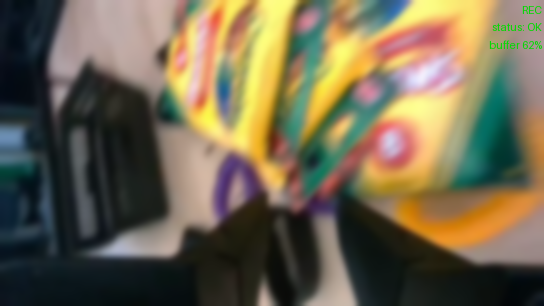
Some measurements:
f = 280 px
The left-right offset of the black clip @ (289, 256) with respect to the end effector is 3 mm left.
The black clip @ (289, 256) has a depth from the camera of 135 mm.
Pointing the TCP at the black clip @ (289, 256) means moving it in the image down.
